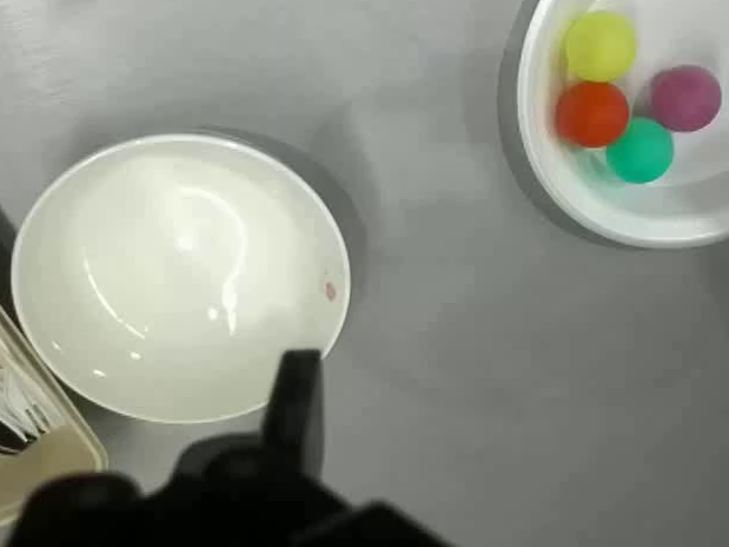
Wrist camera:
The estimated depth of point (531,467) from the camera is 65.0cm.
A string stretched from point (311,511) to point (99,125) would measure 42.8cm.
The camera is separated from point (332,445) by 61.9cm.
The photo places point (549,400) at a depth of 62.3cm.
